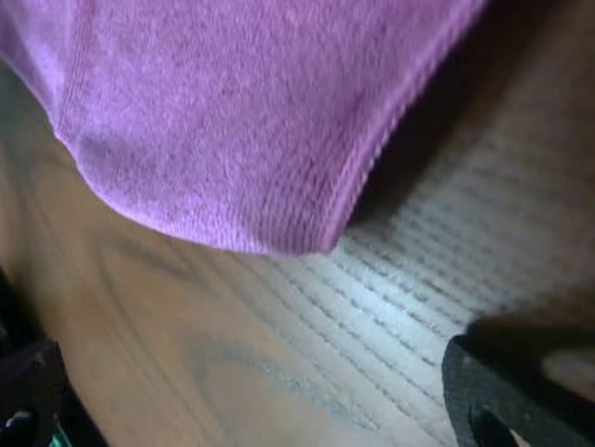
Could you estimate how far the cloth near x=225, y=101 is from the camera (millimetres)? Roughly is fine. 128 mm
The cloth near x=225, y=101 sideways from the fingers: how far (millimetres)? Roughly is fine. left: 8 mm
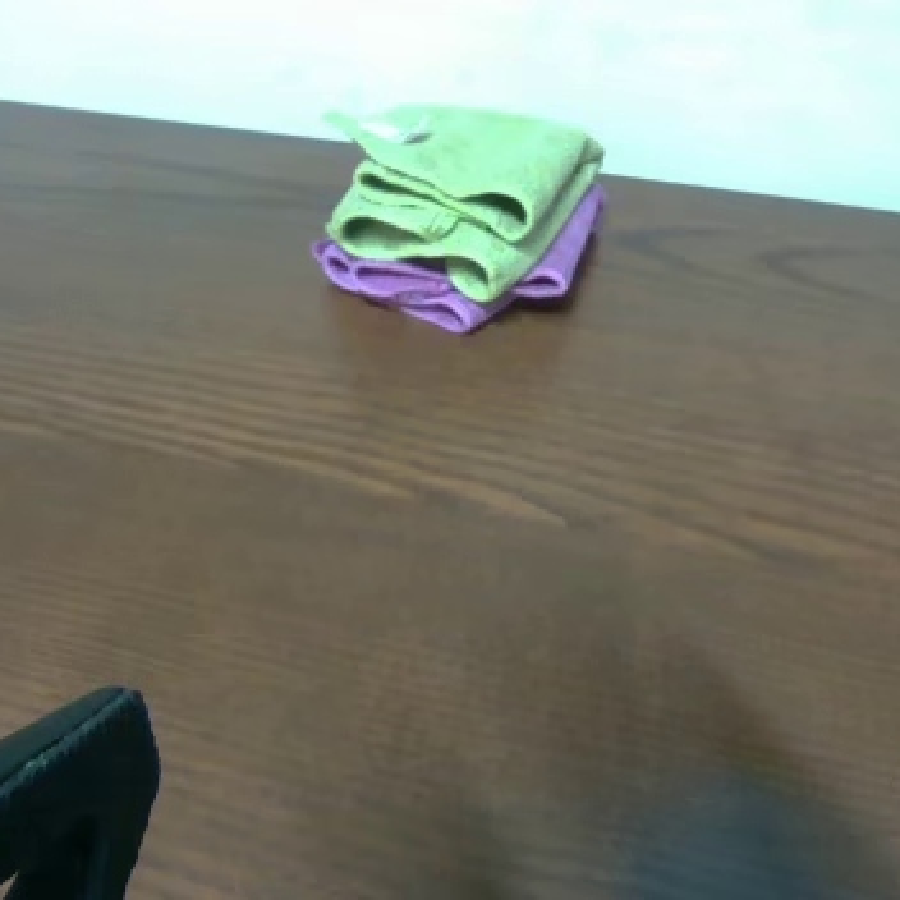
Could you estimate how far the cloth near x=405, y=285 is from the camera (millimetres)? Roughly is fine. 428 mm
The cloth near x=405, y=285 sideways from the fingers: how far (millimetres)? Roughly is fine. left: 63 mm
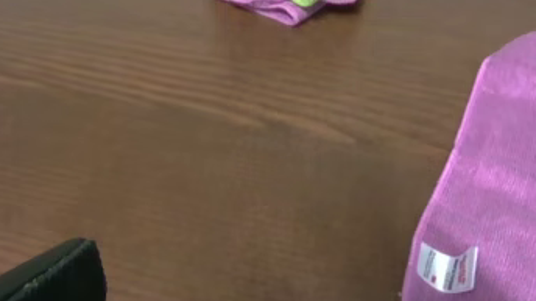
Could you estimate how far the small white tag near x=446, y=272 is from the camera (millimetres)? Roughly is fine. 262 mm
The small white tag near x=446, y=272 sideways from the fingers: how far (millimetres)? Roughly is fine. right: 61 mm
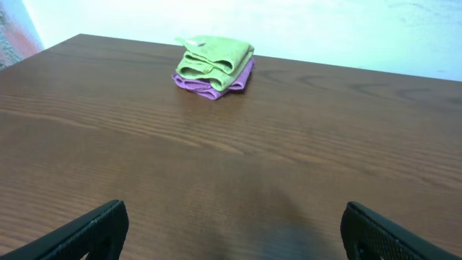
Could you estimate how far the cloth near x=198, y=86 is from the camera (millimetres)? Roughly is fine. 428 mm
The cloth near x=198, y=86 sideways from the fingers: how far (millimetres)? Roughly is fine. left: 63 mm
